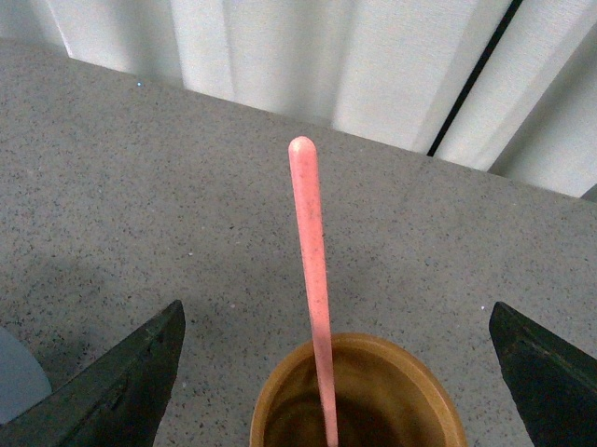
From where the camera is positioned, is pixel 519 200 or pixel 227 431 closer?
pixel 227 431

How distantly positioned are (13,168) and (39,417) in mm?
374

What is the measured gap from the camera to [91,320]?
0.270 meters

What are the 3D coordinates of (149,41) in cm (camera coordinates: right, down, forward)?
(-18.1, -22.7, 44.6)

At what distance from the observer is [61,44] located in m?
0.458

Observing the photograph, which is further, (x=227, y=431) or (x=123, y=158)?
(x=123, y=158)

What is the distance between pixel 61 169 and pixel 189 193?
0.125 m

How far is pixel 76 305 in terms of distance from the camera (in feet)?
0.904

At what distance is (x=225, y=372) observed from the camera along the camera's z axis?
259 millimetres

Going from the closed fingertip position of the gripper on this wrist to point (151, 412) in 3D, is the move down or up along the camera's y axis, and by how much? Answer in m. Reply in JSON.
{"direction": "down", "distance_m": 0.019}

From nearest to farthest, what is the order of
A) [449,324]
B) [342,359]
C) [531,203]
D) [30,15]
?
1. [342,359]
2. [449,324]
3. [531,203]
4. [30,15]

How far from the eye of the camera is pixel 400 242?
0.345 metres

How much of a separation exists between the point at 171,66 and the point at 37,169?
0.207 m

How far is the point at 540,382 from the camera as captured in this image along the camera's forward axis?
0.266 ft

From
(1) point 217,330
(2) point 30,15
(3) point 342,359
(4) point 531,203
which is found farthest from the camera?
(2) point 30,15

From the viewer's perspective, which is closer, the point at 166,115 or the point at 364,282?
the point at 364,282

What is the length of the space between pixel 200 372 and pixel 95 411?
0.209 m

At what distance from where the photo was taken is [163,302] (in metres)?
0.285

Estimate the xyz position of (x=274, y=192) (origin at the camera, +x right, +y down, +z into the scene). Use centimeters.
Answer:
(-2.4, -3.5, 36.3)

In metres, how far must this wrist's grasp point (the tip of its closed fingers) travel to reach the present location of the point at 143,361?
0.047

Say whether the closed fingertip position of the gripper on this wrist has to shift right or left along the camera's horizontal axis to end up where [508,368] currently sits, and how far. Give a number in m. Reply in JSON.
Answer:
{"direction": "right", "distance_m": 0.044}

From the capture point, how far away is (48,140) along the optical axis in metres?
0.371

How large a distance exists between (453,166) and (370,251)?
0.543ft

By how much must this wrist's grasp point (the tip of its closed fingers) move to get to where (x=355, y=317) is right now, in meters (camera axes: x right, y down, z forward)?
(0.037, 0.048, 0.196)

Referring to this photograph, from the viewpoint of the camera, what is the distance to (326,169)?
1.284 ft

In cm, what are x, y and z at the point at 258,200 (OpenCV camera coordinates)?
(-3.8, -2.7, 35.4)

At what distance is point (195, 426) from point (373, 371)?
14.1 centimetres
